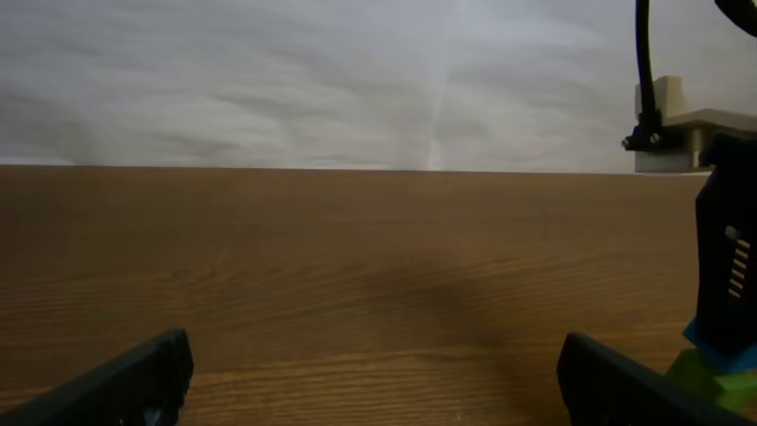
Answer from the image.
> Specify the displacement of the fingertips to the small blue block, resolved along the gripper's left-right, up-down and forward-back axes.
right 18.8cm / down 8.8cm / forward 9.0cm
